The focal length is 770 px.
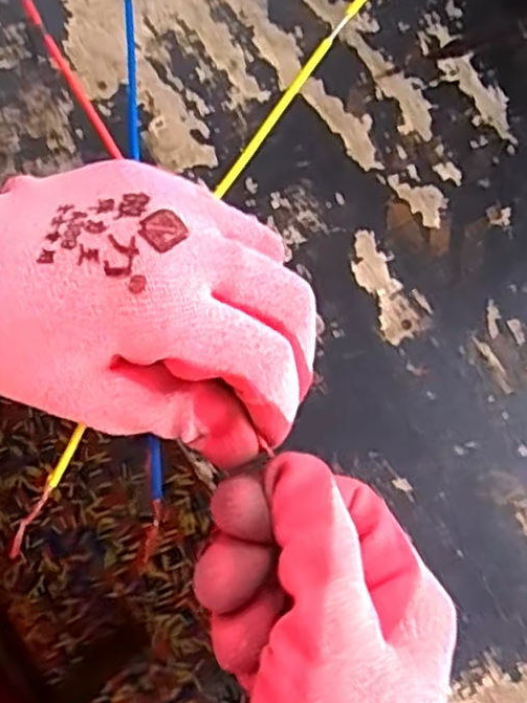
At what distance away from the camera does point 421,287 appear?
31.6 centimetres

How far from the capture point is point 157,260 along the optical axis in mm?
207

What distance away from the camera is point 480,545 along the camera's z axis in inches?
11.98

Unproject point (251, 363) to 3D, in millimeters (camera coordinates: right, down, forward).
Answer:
(-4, 3, 215)

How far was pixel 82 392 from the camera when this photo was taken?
0.729ft

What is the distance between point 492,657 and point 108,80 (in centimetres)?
26.7

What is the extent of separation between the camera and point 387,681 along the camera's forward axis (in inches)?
7.97

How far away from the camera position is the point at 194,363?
211mm

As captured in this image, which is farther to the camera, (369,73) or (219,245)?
(369,73)

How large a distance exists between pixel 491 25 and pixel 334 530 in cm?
23.8

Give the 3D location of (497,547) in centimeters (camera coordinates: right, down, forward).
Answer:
(8.6, 7.2, 30.5)

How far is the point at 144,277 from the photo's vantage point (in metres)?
0.203

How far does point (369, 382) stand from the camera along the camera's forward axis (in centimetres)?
30.7

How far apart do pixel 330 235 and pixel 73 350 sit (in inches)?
5.46

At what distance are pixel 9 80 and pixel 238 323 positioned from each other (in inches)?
6.57

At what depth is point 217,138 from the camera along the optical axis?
312 millimetres

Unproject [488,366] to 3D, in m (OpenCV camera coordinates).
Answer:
(0.087, 0.005, 0.315)

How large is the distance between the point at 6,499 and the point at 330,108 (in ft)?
2.091

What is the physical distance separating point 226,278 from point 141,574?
66.3 centimetres

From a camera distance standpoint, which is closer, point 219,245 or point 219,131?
point 219,245
